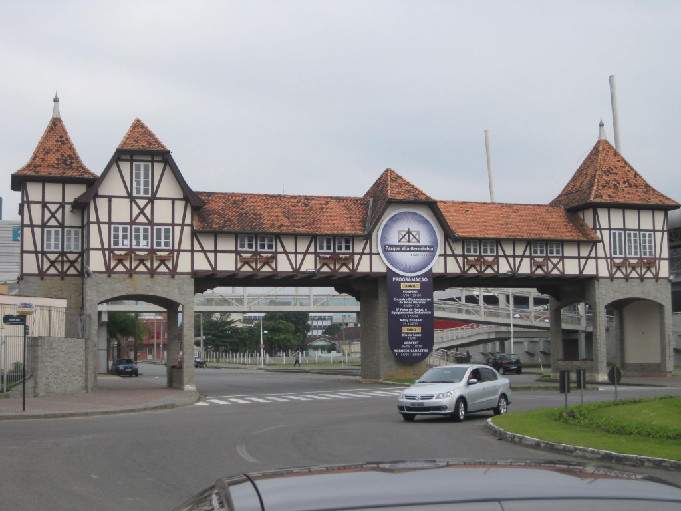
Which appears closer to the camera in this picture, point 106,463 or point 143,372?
point 106,463

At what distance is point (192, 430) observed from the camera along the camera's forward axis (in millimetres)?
19984

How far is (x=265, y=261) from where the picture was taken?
134 feet

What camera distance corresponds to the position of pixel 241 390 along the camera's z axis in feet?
133

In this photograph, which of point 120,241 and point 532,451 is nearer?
point 532,451

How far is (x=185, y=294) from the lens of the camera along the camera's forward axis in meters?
39.0

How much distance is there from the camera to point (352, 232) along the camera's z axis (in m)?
42.1

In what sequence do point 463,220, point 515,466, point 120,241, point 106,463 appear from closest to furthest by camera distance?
point 515,466 → point 106,463 → point 120,241 → point 463,220

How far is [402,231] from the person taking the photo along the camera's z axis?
141ft

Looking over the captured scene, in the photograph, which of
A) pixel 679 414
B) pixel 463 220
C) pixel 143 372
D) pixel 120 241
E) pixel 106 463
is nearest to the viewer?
pixel 106 463

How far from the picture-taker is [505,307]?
73.6 m

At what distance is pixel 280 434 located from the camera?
18734 mm

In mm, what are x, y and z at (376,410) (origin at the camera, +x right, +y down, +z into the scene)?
(1155, 5018, 26172)

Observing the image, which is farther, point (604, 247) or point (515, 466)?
point (604, 247)

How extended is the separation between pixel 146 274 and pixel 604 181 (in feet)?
88.5

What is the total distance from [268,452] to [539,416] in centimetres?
824

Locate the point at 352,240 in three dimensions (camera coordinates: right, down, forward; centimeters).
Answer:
(62, -79, 4262)

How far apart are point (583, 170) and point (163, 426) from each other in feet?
118

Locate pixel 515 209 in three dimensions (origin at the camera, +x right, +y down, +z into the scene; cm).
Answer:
(1038, -274, 4778)

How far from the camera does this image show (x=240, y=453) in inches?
599

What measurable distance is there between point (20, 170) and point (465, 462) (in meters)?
39.7

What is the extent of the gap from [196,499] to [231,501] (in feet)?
1.83

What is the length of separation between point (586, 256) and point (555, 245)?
1.91 metres
